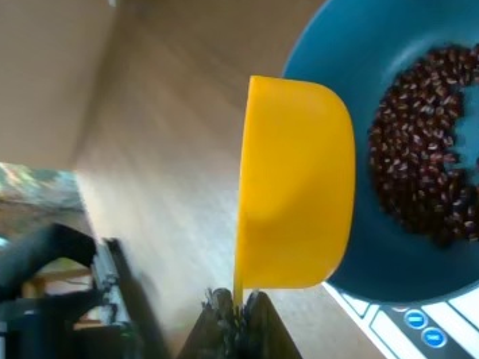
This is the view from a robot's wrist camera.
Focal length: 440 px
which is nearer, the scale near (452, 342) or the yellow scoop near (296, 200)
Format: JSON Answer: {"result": "yellow scoop"}
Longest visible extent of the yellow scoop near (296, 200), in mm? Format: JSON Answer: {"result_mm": 49}
